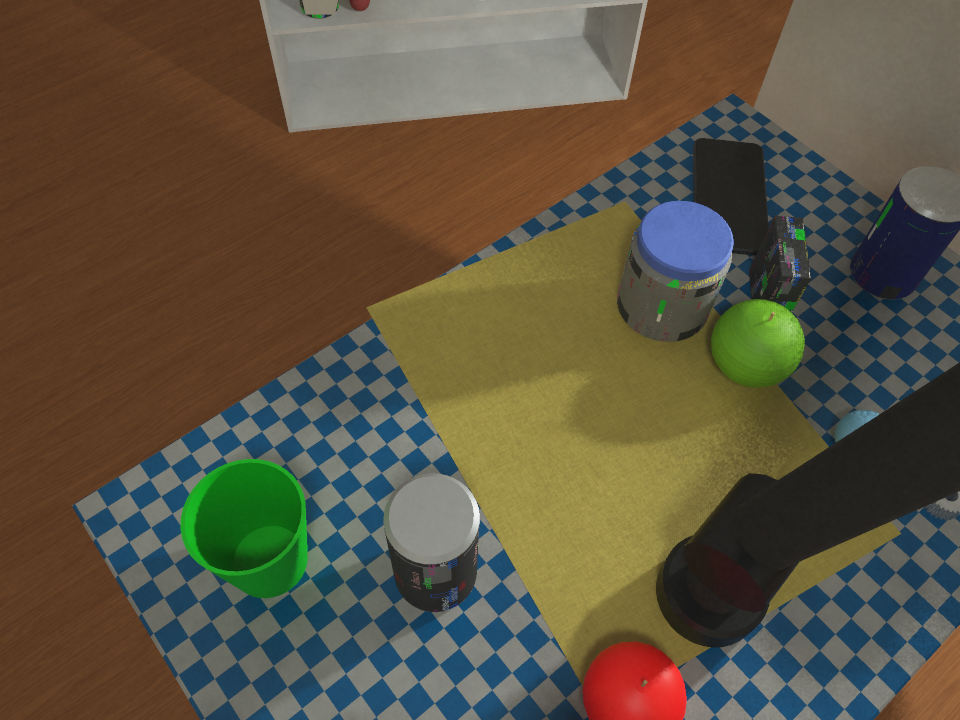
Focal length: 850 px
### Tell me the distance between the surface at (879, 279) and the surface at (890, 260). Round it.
3 cm

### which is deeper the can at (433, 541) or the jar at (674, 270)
the jar

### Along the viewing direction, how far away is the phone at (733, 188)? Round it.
90 cm

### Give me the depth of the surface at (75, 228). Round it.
182 cm

